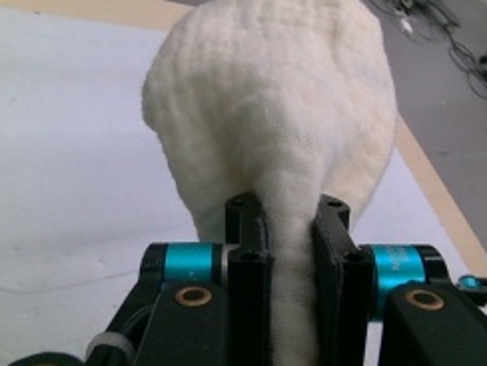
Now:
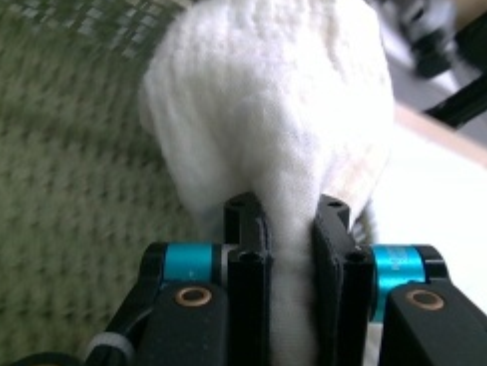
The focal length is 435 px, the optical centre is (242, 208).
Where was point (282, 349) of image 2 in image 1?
moved
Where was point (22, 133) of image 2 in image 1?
out of view
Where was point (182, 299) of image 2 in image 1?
on the gripper
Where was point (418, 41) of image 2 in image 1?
out of view
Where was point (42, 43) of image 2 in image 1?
out of view
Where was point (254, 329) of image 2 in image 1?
on the gripper
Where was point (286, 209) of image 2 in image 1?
moved
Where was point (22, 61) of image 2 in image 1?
out of view
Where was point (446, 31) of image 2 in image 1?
out of view
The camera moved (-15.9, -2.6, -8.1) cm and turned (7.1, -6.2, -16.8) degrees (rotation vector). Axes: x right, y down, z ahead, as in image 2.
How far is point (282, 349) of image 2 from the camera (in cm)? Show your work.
Same point in image 1: it moved, so can't triangulate
Depth: about 8.8 cm
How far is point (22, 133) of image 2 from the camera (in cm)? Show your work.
Same point in image 1: out of view, so can't triangulate
Depth: about 24.2 cm
